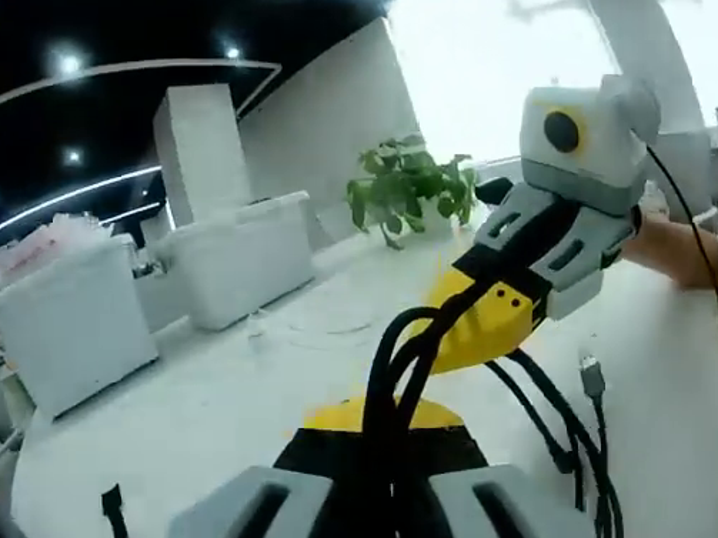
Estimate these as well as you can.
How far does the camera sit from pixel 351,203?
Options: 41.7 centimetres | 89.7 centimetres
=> 89.7 centimetres
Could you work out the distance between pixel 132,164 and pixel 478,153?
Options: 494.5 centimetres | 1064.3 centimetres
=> 494.5 centimetres
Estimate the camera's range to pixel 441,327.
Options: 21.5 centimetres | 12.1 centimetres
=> 12.1 centimetres
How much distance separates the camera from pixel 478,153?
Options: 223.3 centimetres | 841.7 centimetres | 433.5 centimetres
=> 223.3 centimetres
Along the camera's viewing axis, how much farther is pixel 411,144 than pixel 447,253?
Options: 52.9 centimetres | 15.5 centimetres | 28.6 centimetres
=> 15.5 centimetres
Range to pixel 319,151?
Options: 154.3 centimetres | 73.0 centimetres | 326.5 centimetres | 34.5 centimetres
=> 326.5 centimetres
